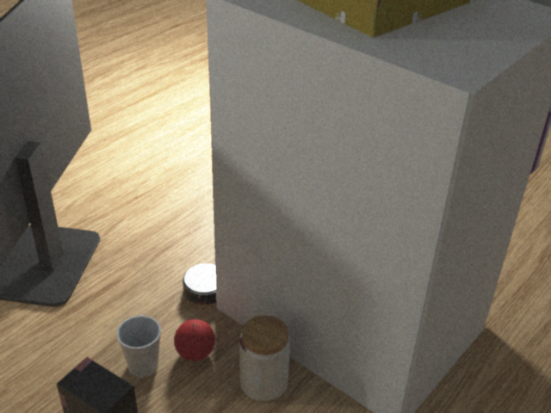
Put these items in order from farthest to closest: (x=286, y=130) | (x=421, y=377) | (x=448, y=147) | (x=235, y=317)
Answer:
(x=235, y=317), (x=421, y=377), (x=286, y=130), (x=448, y=147)

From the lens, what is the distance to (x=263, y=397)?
1213 millimetres

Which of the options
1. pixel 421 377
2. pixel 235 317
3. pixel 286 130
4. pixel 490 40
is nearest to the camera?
pixel 490 40

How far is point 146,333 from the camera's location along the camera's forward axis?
1.270 m

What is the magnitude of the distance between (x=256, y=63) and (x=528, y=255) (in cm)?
82.3

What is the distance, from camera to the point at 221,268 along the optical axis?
1314 mm

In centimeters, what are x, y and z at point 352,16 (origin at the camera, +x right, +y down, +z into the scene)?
(9.8, -24.1, 92.6)

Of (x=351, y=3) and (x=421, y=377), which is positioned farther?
(x=421, y=377)

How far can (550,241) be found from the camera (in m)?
1.572

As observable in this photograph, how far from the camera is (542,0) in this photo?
4.045ft

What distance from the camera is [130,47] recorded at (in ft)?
7.366

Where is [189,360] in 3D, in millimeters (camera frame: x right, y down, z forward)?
(-149, 267, 1269)

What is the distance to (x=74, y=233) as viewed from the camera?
1.536m

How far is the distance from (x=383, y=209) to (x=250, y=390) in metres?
0.425

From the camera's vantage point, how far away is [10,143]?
4.136ft

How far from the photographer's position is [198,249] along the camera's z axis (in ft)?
4.989

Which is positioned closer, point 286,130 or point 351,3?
point 351,3

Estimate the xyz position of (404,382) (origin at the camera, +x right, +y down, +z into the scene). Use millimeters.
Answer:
(198, 271, 1123)

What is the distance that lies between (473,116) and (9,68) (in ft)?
2.588

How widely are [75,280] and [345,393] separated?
569 millimetres

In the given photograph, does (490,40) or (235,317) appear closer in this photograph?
(490,40)

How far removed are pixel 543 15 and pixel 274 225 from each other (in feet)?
1.621

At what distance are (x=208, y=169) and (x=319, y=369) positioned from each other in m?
0.659
